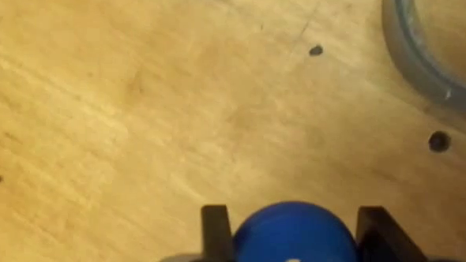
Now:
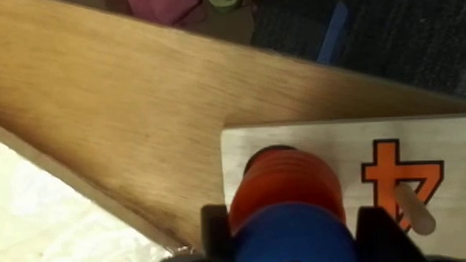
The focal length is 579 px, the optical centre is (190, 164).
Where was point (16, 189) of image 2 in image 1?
out of view
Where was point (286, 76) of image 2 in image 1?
out of view
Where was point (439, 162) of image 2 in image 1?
out of view
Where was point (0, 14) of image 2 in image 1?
out of view
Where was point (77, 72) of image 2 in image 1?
out of view
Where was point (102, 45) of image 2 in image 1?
out of view
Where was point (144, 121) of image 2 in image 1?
out of view
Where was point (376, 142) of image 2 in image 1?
out of view
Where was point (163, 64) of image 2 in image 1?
out of view
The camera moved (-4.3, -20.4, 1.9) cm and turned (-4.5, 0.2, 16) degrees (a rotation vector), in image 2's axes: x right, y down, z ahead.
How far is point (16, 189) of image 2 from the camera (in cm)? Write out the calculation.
Same point in image 1: out of view, so can't triangulate
Depth by eye: about 22.8 cm
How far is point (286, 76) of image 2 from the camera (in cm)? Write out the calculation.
Same point in image 1: out of view, so can't triangulate
Depth by eye: about 22.3 cm
